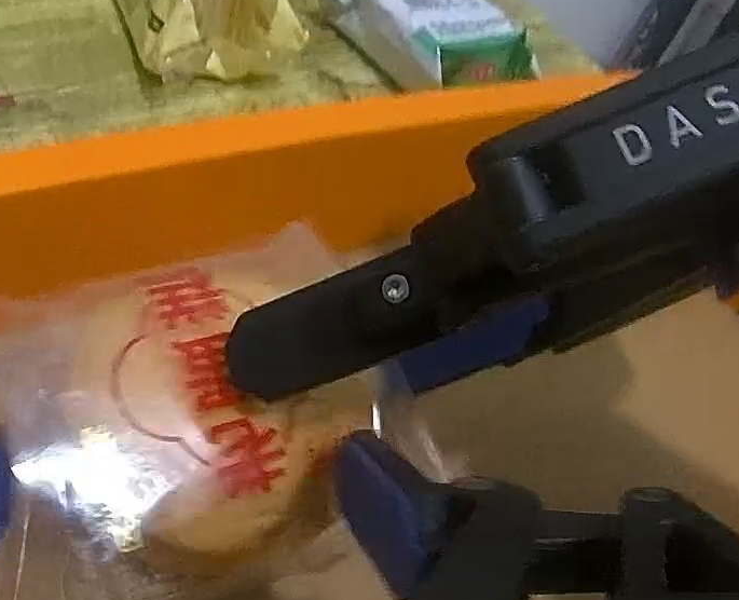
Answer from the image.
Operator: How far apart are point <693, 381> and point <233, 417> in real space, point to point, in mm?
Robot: 236 mm
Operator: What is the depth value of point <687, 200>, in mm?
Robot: 105 mm
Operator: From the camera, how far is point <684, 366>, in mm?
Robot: 322 mm
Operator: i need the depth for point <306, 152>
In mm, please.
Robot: 234 mm
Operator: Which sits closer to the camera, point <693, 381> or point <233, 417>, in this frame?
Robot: Point <233, 417>
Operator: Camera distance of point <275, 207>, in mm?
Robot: 244 mm
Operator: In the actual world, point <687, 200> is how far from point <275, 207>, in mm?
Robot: 157 mm
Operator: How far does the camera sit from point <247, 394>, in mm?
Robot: 145 mm
